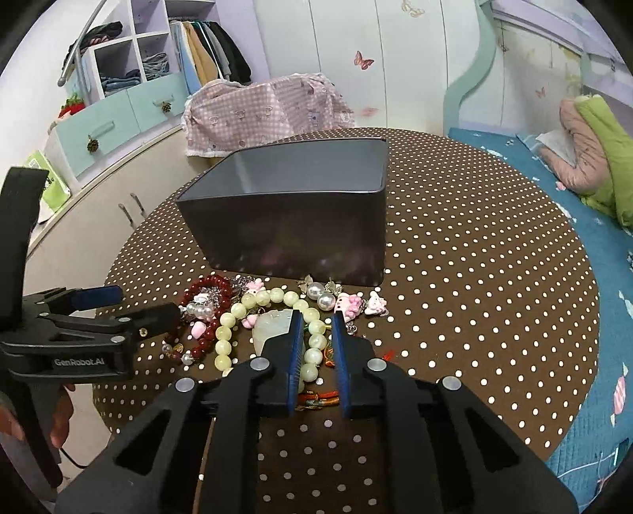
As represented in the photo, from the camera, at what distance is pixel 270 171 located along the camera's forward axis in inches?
7.65

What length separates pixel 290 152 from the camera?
19.7cm

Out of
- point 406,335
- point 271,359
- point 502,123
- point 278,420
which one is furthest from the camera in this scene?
point 502,123

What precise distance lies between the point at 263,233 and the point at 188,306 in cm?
7.3

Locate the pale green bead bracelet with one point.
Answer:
[253, 312]

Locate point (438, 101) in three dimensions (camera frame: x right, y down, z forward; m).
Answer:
(0.760, -0.978, 1.151)

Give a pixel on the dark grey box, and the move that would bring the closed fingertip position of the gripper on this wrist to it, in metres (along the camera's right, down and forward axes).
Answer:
[301, 221], offset (-0.009, -0.057, 0.006)

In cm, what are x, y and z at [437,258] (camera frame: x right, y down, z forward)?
(9.0, 0.0, 16.5)

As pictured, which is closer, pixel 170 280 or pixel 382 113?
pixel 170 280

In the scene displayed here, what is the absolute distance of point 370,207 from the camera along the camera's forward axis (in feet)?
0.39

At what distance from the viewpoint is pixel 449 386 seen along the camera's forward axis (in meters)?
0.06

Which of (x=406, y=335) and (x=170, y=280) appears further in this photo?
(x=170, y=280)

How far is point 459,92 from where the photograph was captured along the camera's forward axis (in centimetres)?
104.0

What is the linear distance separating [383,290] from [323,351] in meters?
0.06

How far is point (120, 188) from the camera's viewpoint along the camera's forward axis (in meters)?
0.67

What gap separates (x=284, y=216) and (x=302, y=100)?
3.764ft

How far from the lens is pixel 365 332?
135mm

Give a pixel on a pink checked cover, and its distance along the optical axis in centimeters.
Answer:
(261, 110), 83.2 centimeters

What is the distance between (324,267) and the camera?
0.16m

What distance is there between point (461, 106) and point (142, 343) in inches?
68.27
